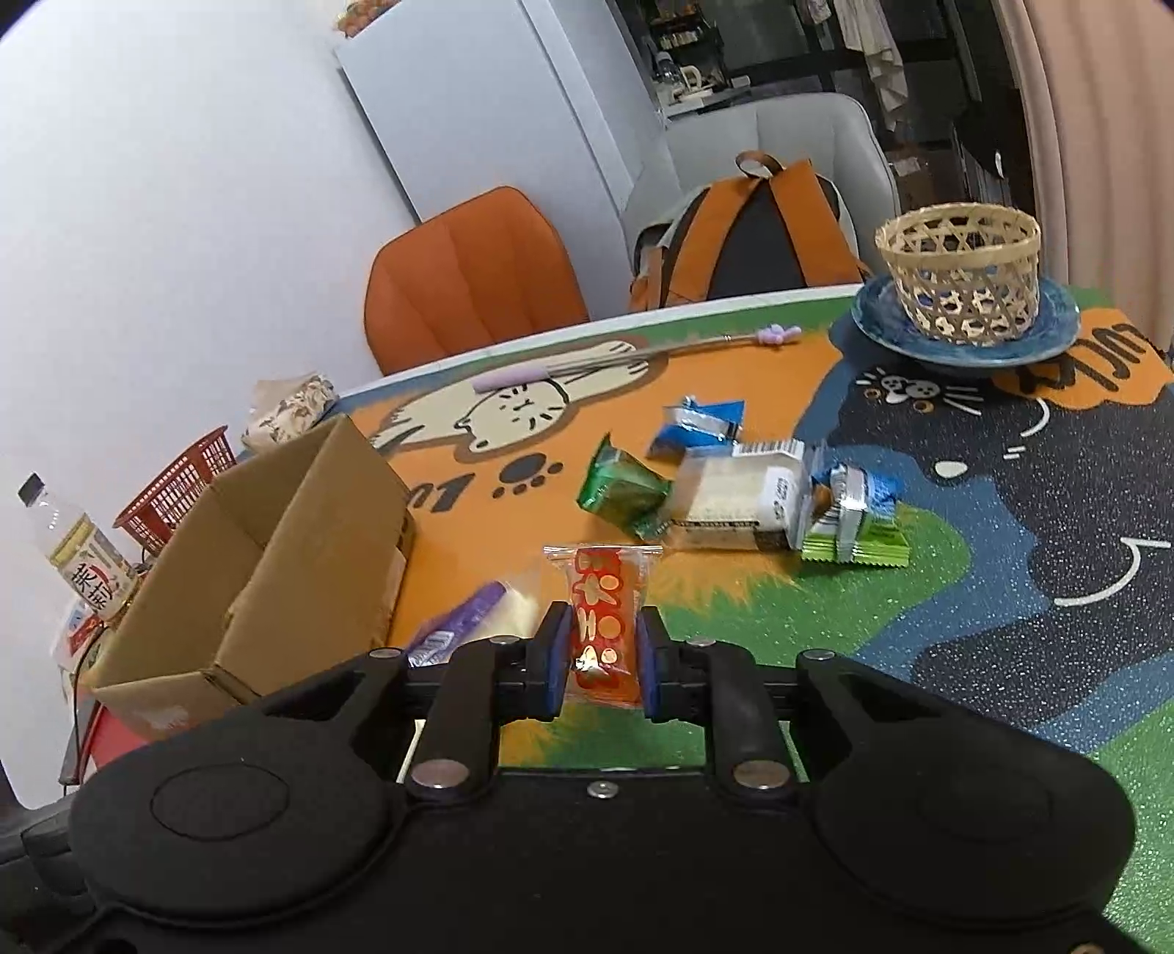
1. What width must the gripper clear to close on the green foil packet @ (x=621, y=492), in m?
0.04 m
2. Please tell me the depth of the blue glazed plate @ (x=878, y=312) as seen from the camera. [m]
0.32 m
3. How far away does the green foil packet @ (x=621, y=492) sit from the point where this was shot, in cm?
27 cm
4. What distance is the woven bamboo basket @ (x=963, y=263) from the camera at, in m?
0.23 m
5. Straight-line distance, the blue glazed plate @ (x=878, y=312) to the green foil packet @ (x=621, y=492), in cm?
21 cm
